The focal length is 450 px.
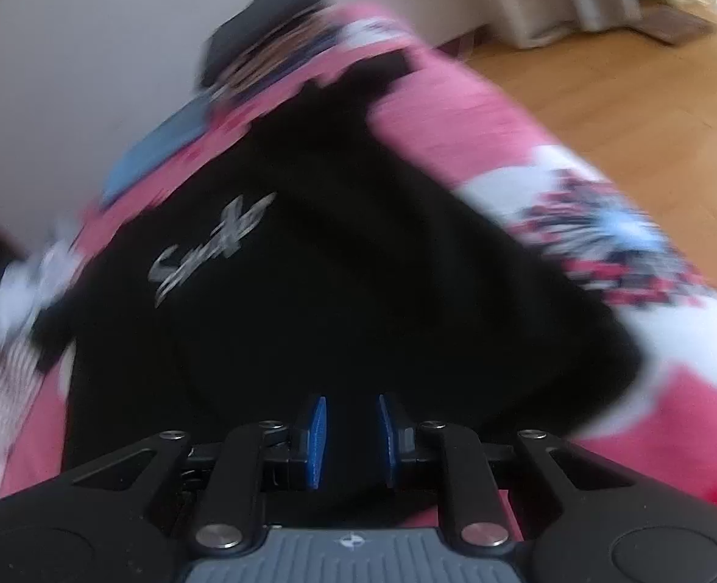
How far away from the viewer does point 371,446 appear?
0.229m

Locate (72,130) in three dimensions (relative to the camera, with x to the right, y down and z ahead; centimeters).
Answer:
(-116.5, -66.1, 148.9)

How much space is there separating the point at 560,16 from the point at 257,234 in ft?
5.068

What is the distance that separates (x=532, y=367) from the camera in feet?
0.684

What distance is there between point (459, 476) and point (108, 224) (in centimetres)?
84.2

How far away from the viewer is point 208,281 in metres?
0.421

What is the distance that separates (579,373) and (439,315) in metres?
0.090

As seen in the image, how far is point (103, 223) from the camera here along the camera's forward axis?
766 millimetres

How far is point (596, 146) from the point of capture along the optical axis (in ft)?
3.146

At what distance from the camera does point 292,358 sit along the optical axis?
304mm

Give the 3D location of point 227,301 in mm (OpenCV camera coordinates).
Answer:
(-114, 8, 384)

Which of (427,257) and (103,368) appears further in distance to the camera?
(103,368)

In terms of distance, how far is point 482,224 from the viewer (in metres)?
0.279

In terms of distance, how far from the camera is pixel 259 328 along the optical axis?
342 mm

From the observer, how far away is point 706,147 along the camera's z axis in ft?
2.549

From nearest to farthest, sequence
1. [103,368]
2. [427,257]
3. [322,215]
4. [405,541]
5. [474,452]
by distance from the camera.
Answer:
[405,541]
[474,452]
[427,257]
[322,215]
[103,368]

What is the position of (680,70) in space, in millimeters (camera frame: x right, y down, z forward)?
(944, -645, 955)

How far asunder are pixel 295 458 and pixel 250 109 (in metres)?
0.716

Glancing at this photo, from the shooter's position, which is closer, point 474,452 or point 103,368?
point 474,452

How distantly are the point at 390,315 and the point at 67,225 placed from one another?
0.853 m

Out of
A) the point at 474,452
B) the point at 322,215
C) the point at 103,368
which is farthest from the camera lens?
the point at 103,368

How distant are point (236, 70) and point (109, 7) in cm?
107.9

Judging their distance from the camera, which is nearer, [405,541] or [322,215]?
[405,541]
